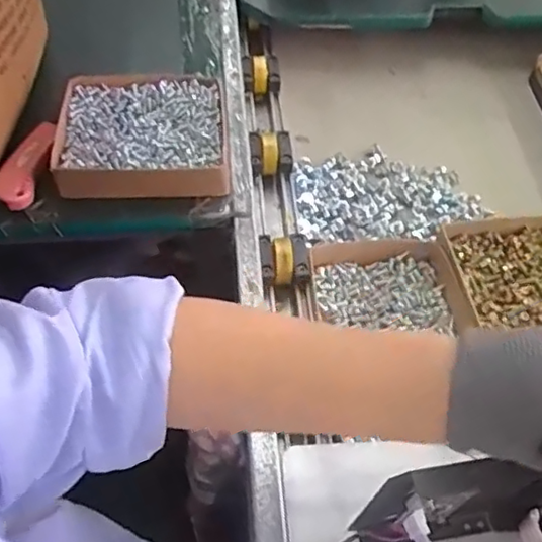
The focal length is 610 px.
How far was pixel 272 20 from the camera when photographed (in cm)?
80.3

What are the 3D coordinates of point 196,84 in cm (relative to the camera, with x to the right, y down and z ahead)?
(-8.0, -20.0, 64.6)

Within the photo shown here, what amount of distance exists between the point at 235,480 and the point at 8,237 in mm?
335

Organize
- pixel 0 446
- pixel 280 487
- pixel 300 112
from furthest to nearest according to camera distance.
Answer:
pixel 300 112
pixel 280 487
pixel 0 446

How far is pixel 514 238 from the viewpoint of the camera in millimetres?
657

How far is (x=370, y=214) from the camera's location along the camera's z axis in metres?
0.703

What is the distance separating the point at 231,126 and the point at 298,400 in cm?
38.5

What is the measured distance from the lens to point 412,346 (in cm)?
32.2

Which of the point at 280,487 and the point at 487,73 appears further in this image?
the point at 487,73

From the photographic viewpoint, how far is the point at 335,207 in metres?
0.697

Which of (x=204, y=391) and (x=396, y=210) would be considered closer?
(x=204, y=391)

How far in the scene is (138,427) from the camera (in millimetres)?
362

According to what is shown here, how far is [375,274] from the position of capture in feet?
2.110

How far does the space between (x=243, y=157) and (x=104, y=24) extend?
53.5 centimetres

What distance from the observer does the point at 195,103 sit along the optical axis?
2.091 ft

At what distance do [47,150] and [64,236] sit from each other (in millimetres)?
90

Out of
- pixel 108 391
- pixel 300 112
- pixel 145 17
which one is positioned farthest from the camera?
pixel 145 17

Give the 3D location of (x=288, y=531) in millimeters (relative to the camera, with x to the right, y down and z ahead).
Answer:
(12, 186, 447)

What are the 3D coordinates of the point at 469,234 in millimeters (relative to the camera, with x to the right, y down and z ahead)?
(212, -40, 658)

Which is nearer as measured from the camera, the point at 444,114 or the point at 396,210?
the point at 396,210

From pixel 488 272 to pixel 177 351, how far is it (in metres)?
0.409

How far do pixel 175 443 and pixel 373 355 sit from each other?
0.581m

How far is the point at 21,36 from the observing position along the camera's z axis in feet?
1.964
